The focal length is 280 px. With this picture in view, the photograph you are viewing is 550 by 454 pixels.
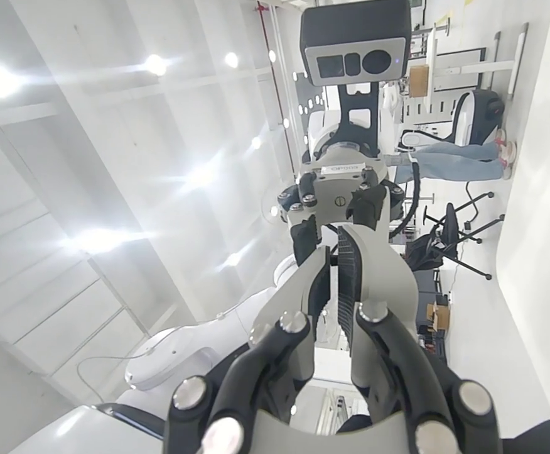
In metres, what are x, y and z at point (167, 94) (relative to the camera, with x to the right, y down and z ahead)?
(-1.505, -1.936, 4.720)

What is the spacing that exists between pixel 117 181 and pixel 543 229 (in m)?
4.66

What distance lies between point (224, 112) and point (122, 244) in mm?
2752

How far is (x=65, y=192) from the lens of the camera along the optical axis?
429.2cm

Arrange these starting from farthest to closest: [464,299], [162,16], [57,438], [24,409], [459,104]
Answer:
[162,16] → [24,409] → [464,299] → [459,104] → [57,438]

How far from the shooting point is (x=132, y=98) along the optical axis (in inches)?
174.46

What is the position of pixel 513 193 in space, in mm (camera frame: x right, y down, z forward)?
(334, -47, 333)

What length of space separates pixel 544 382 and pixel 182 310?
16.817 feet

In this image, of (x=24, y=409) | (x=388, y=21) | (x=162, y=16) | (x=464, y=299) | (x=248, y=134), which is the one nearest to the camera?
(x=388, y=21)

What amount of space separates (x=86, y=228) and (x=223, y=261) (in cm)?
195.0

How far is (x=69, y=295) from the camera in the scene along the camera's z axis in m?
4.26

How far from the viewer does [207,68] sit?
5314mm

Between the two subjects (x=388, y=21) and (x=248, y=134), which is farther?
(x=248, y=134)

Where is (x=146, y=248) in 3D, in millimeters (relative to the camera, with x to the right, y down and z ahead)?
(-1803, 349, 4580)

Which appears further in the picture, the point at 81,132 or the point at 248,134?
the point at 248,134

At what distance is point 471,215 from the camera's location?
284.2cm

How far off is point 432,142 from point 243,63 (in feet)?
14.69

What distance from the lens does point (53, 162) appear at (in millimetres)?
4199

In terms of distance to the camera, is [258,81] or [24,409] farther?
[258,81]

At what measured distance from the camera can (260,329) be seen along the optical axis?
0.09 m

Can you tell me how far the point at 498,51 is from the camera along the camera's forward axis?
7.570 feet

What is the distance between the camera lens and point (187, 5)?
16.795 ft

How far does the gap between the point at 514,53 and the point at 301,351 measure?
3023 mm
